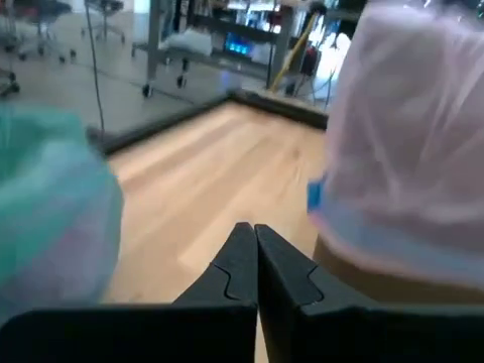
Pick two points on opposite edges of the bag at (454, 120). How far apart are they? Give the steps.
Real size ≈ 13.1 cm
Endpoints: (422, 279), (473, 29)
Size in pixels = √((473 - 422)² + (279 - 29)²) = 255 px
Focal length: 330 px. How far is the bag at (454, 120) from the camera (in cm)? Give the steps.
Distance = focal length × real size / size in pixels = 330 × 13.1 / 255 = 17.0 cm
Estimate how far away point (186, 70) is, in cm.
370.4
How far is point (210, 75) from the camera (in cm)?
367.9
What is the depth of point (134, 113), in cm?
251.0
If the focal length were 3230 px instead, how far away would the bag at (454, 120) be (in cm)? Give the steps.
Distance = focal length × real size / size in pixels = 3230 × 13.1 / 255 = 165.9 cm
